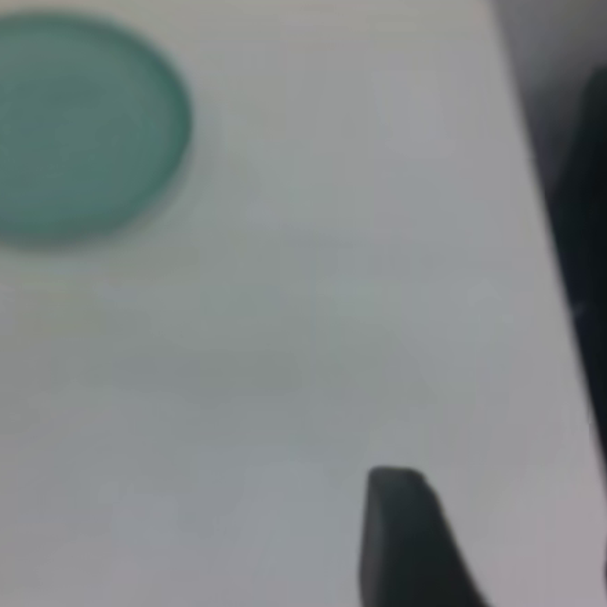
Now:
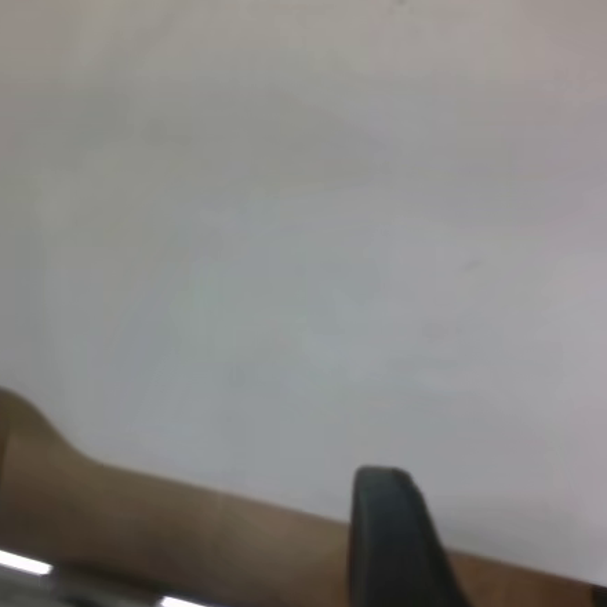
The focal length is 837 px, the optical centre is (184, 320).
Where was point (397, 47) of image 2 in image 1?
[101, 347]
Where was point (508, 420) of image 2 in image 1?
out of view
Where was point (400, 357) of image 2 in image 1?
out of view
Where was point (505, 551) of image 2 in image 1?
out of view
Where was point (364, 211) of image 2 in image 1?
[88, 490]
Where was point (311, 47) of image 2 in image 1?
[28, 352]
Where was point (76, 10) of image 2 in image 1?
out of view
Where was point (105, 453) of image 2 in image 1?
out of view
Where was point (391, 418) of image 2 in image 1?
out of view
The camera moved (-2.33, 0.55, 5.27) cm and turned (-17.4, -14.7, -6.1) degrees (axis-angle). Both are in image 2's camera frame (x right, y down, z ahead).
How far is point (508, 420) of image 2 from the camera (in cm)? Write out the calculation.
Match in image 1: out of view, so can't triangulate
Depth by eye: about 39.0 cm
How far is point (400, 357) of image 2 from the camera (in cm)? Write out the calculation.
Match in image 1: out of view, so can't triangulate
Depth by eye: about 40.2 cm
